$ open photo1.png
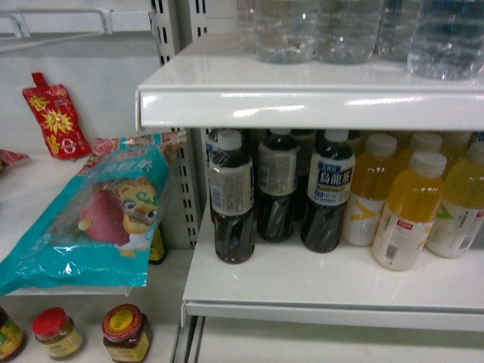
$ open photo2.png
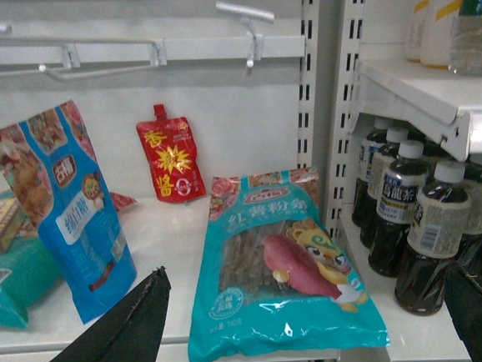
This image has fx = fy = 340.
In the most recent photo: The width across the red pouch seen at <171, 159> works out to 8.9 cm.
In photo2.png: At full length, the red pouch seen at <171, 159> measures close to 17.3 cm.
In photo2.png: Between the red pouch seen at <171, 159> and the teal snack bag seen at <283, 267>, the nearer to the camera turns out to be the teal snack bag.
